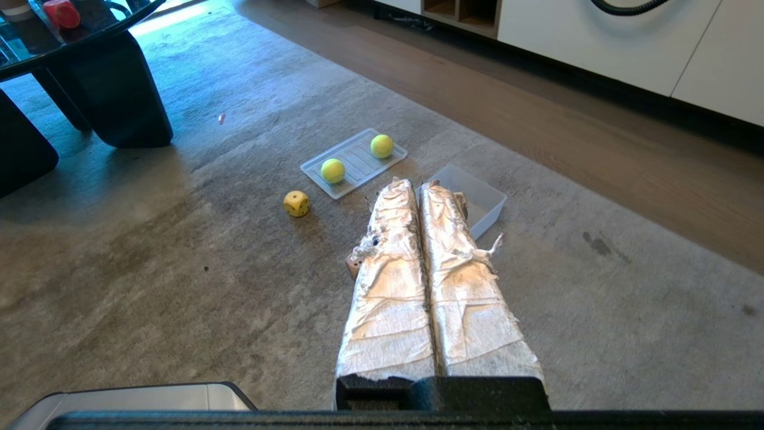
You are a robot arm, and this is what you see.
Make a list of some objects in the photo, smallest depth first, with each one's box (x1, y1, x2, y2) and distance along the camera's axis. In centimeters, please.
- clear plastic container: [429, 164, 507, 240], 95.8 cm
- yellow die: [284, 191, 310, 217], 96.4 cm
- white cabinet: [673, 0, 764, 126], 96.4 cm
- yellow tennis ball: [321, 158, 345, 184], 102.8 cm
- white cabinet: [498, 0, 720, 96], 104.2 cm
- black table: [0, 0, 172, 196], 104.5 cm
- yellow tennis ball: [371, 134, 395, 158], 108.8 cm
- clear plastic container: [300, 128, 408, 199], 110.9 cm

